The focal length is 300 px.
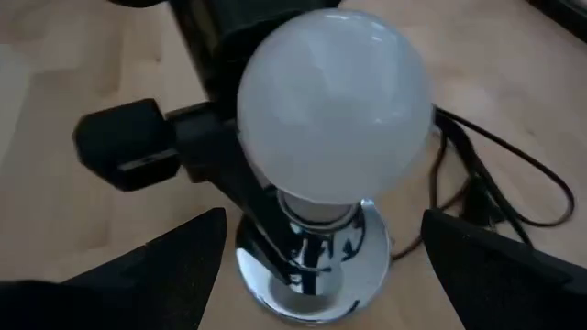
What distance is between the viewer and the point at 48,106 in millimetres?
282

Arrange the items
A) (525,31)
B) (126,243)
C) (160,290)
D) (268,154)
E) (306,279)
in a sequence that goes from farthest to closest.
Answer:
(525,31) > (126,243) > (306,279) > (268,154) > (160,290)

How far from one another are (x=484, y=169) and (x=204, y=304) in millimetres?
246

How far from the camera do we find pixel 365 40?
8.0 cm

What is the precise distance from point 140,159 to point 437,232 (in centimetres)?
13.5

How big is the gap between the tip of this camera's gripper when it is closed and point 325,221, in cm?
4.7

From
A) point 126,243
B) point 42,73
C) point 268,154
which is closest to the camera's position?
point 268,154

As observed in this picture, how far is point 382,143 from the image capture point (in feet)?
0.27

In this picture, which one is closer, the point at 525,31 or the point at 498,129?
the point at 498,129

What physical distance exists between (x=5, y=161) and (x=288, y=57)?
0.29 metres

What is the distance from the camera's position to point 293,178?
86mm

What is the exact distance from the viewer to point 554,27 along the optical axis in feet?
1.22

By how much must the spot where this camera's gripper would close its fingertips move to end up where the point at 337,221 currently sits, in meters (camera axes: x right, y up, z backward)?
(0.012, -0.011, -0.049)

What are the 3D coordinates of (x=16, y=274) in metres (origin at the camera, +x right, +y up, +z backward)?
(-0.183, -0.071, -0.195)

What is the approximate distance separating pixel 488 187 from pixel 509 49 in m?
0.21

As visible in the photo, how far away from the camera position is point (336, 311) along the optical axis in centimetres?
17.9

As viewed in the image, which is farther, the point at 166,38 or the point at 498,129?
the point at 166,38

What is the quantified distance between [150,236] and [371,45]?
198 millimetres

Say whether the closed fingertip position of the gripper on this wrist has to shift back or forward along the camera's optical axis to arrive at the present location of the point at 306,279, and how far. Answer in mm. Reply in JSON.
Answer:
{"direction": "forward", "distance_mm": 70}

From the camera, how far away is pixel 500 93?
30.0 centimetres

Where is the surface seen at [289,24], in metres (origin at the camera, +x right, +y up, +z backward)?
(-0.002, 0.042, -0.087)

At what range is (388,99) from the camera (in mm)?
80

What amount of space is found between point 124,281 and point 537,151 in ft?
1.05

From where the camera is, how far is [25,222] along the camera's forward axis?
0.21 metres

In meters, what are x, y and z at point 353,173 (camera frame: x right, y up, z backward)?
(0.016, -0.002, -0.084)

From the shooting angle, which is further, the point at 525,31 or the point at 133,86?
the point at 525,31

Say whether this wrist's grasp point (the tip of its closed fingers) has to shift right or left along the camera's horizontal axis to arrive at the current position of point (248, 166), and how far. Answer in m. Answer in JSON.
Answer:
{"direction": "left", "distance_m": 0.035}
